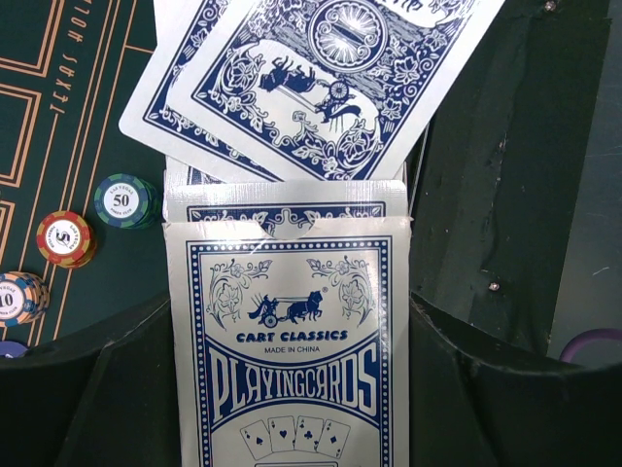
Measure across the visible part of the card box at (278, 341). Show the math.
Real span ≈ 6.3 cm
Opposite edges: (174, 341), (408, 341)
Span in pixels = 408 - 174 = 234 px
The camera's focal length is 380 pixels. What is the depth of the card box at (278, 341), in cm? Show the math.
Depth = focal length × real span / span in pixels = 380 × 6.3 / 234 = 10.2 cm
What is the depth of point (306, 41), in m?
0.101
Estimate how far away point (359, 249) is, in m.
0.102
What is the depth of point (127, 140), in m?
0.308
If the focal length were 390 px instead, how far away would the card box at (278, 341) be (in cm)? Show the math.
Depth = focal length × real span / span in pixels = 390 × 6.3 / 234 = 10.5 cm
